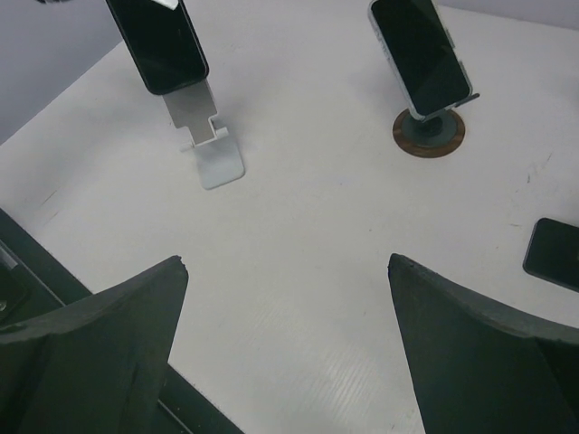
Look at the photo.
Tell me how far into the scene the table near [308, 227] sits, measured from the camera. 44.9 centimetres
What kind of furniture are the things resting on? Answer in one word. Table
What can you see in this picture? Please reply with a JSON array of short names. ["phone on a white stand", "phone on a stand with a round base", "flat black phone-like object", "white table", "dark gripper fingers"]
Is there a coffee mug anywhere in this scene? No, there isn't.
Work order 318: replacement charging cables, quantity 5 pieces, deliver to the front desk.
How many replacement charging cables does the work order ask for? The work order asks for 5 pieces.
